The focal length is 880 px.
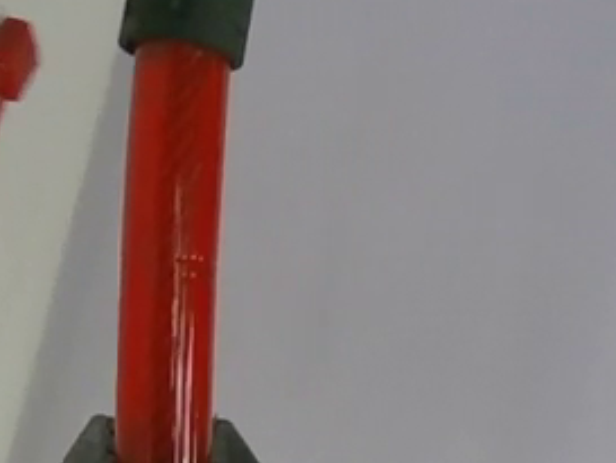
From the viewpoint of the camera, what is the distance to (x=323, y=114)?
74.8cm

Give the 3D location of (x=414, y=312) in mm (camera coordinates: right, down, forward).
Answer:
(80, 64, 698)

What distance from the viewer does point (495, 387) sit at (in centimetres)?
68.3

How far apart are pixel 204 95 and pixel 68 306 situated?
1.963 ft

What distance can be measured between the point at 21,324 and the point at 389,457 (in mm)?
290

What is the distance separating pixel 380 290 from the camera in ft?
2.31

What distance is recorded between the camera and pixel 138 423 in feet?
0.35

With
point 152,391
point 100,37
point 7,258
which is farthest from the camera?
point 100,37

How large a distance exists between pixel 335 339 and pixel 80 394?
0.20m

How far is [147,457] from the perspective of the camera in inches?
4.21

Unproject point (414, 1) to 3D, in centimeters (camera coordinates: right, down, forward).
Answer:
(8.5, -19.1, 78.5)

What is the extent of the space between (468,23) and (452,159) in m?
0.12

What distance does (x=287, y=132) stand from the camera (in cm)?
74.2

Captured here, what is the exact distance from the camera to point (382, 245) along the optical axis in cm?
71.4

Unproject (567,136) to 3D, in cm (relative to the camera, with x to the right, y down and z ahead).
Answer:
(20.3, -7.3, 75.0)

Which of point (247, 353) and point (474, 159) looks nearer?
point (247, 353)

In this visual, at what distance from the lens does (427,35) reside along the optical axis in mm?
775

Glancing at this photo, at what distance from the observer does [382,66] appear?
764mm

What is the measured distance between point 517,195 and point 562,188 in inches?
1.39

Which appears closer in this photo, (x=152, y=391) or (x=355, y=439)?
(x=152, y=391)

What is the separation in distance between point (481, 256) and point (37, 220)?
34.4cm

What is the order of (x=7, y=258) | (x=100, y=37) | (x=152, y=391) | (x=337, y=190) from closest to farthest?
1. (x=152, y=391)
2. (x=7, y=258)
3. (x=100, y=37)
4. (x=337, y=190)

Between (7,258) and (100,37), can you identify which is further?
(100,37)
